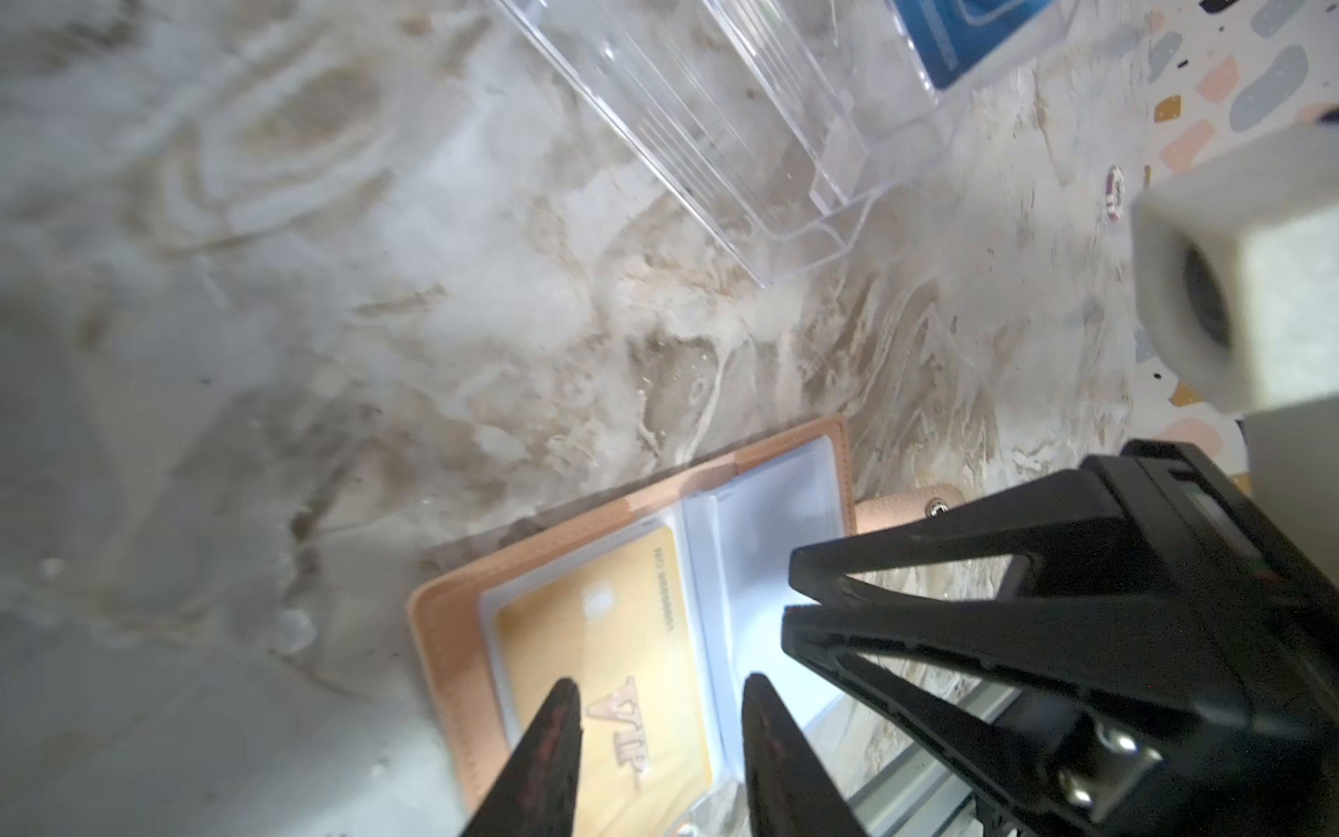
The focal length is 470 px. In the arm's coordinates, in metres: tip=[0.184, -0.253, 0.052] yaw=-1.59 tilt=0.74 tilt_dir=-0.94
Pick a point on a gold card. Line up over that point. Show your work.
Gold card: pixel (597, 629)
Going straight down, the gripper lands at: (570, 638)
Offset right in the picture: about 0.008 m
Offset up in the picture: about 0.000 m
Picture right, in the arm's axes = (cos(yaw), sin(yaw)) = (cos(-1.59), sin(-1.59)) = (-0.019, -1.000)
Picture up, in the arm's axes = (-sin(yaw), cos(yaw)) = (1.000, -0.019)
Move = offset right * picture right + offset up * picture up = 0.008 * (-0.019, -1.000) + 0.000 * (1.000, -0.019) = (0.000, -0.008) m
Goal = tip + move = (0.184, -0.253) + (0.000, -0.008) = (0.184, -0.261) m
Length of the move = sqrt(0.000^2 + (-0.008)^2) = 0.008 m
Lined up before moving (within 0.02 m)? 0.008 < 0.02, so yes
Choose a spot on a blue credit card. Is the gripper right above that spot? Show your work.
Blue credit card: pixel (955, 30)
Going straight down, the gripper lands at: (570, 638)
Offset right in the picture: about 0.087 m
Offset up in the picture: about 0.152 m
Picture right, in the arm's axes = (cos(yaw), sin(yaw)) = (cos(-1.59), sin(-1.59)) = (-0.019, -1.000)
Picture up, in the arm's axes = (-sin(yaw), cos(yaw)) = (1.000, -0.019)
Move = offset right * picture right + offset up * picture up = 0.087 * (-0.019, -1.000) + 0.152 * (1.000, -0.019) = (0.150, -0.090) m
Goal = tip + move = (0.184, -0.253) + (0.150, -0.090) = (0.334, -0.343) m
Length of the move = sqrt(0.150^2 + (-0.090)^2) = 0.175 m
Lined up (within 0.02 m)? 0.175 >= 0.02, so no
